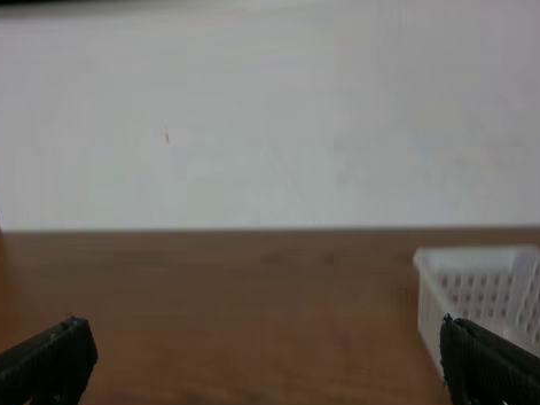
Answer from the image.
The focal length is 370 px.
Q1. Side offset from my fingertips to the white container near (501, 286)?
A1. 25.6 centimetres right

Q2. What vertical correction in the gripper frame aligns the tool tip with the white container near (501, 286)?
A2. 17.8 centimetres down

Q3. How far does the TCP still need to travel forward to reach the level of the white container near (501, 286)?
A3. About 24.9 centimetres

